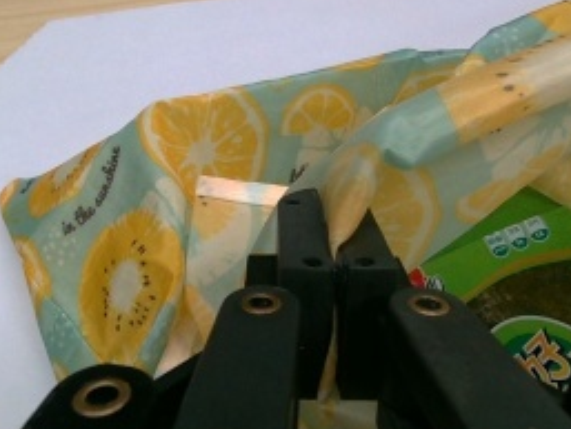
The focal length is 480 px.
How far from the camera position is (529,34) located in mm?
147

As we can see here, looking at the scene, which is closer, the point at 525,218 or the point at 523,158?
the point at 523,158

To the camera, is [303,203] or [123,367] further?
[303,203]

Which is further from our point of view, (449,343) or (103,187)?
(103,187)

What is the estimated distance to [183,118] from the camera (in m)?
0.17

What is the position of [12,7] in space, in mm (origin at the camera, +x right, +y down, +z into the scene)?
(-192, -145, 341)

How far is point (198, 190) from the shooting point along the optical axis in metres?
0.16

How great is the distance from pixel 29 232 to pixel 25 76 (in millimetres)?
138

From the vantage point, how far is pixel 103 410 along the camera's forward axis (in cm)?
5.7

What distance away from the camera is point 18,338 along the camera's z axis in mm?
174

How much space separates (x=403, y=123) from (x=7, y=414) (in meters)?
0.16

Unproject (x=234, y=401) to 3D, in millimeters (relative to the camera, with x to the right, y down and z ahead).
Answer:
(-6, 22, 55)

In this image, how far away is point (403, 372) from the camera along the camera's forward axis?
0.07 meters

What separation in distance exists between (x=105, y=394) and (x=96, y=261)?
10.1 centimetres

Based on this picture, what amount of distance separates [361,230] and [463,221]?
47 millimetres

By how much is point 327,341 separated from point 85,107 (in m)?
0.21

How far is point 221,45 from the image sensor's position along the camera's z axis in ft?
0.95

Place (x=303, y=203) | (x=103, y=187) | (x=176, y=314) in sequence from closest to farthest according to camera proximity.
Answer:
(x=303, y=203), (x=176, y=314), (x=103, y=187)

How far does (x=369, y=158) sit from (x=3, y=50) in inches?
12.06

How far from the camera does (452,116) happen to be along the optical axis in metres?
0.09

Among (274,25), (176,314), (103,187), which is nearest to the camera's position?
(176,314)

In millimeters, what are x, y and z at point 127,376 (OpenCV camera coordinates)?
(-21, 21, 63)

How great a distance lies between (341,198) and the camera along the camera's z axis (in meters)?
0.10
